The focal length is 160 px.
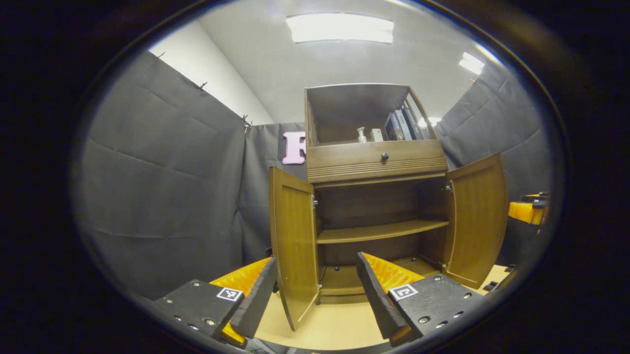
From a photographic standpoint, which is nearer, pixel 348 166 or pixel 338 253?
pixel 348 166

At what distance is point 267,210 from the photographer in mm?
1127

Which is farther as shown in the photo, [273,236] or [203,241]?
[203,241]

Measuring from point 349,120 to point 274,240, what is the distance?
1.033 metres

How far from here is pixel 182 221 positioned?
0.602 m

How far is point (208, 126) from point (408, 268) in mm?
1685

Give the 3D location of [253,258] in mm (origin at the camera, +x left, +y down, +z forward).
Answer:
(454, 666, 978)

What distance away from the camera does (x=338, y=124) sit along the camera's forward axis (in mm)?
1046

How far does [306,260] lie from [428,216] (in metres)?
0.678

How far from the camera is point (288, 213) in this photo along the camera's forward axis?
0.370m

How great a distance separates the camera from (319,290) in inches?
21.19

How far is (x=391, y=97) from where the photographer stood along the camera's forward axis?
78.9 cm

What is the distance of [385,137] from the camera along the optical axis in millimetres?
942

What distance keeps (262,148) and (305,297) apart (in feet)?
4.203

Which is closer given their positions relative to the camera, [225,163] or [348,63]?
[225,163]

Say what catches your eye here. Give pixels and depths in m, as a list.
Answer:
- small round dark knob [384,157]: 0.550 m
- shoe cabinet [377,206]: 0.851 m

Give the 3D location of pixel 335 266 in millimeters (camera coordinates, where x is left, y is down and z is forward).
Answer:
(-132, 613, 834)

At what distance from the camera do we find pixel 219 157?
3.302 feet
